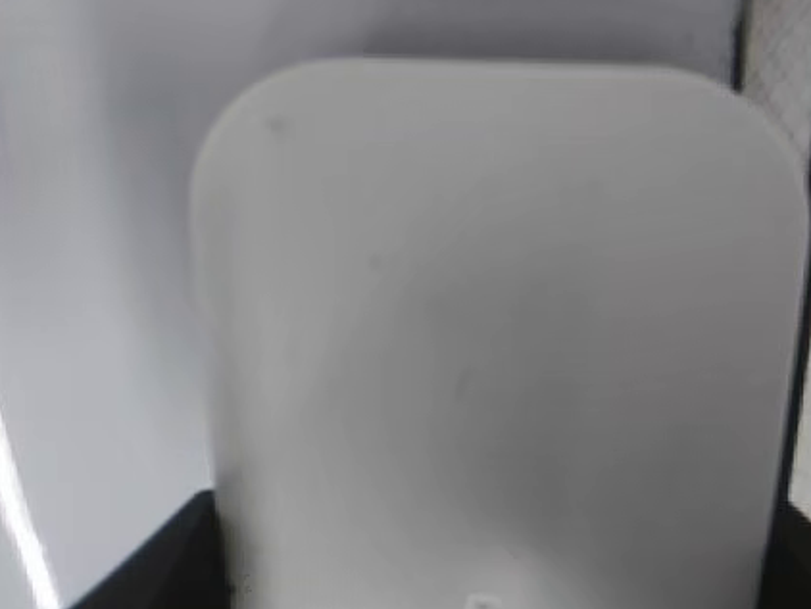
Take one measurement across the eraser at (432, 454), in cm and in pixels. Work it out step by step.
Actual size ≈ 6.1 cm
Opposite edges: (216, 454), (779, 454)
Apparent size = 779 - 216 = 563 px
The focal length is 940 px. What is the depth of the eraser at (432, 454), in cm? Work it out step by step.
Distance from the camera = focal length · actual size / apparent size = 940 · 6.1 / 563 = 10.2 cm
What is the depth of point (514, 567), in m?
0.106
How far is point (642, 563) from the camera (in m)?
0.105
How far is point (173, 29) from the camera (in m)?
0.115
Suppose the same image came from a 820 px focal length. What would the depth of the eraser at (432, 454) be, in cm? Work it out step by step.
Distance from the camera = focal length · actual size / apparent size = 820 · 6.1 / 563 = 8.9 cm
